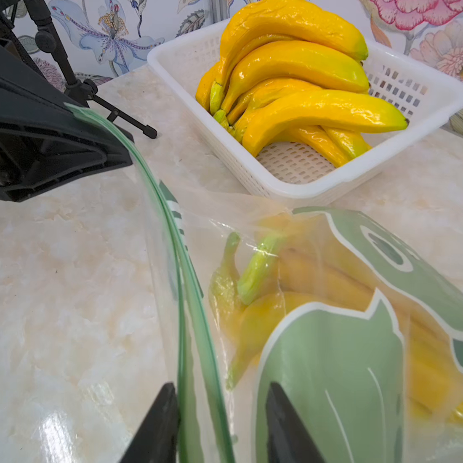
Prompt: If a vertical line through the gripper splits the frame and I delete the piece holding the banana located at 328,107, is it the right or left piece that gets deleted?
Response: right

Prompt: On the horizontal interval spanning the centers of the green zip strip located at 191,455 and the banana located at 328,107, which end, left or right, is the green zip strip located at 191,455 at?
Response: left

